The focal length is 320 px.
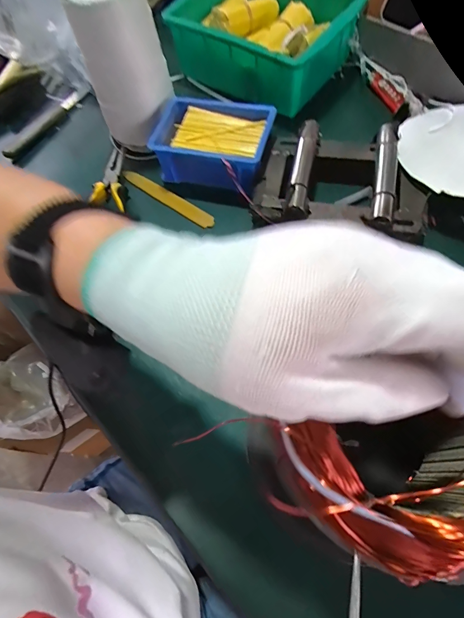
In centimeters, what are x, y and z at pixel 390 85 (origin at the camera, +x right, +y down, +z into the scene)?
(22.7, -30.9, 50.3)

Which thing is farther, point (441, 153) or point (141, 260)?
point (441, 153)

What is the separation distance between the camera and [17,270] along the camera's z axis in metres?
0.170

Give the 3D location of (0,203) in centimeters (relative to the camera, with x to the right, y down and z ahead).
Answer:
(-17.4, -7.5, 25.9)

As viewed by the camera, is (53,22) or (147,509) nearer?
(147,509)

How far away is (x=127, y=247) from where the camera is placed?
5.79 inches

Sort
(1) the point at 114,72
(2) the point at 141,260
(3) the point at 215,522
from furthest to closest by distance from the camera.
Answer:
1. (1) the point at 114,72
2. (3) the point at 215,522
3. (2) the point at 141,260

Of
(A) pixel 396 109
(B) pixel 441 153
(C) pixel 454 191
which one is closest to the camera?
(C) pixel 454 191

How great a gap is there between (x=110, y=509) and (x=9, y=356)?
23.56 inches

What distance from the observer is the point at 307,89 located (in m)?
0.506

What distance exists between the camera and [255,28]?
55.0cm

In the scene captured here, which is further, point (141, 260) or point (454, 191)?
point (454, 191)

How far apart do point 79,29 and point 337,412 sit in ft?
1.594

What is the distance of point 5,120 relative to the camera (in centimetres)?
57.6

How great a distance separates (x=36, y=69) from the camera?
0.556m

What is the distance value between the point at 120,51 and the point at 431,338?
489mm

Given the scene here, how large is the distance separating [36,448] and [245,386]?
2.629 ft

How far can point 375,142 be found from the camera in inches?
16.36

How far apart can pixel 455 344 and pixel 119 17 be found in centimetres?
47.8

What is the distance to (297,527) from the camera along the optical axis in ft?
0.867

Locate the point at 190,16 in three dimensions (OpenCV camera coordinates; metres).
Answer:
(-0.062, -0.433, 0.558)

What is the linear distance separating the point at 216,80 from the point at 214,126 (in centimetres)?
15.2

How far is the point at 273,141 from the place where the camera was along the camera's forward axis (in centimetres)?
44.5
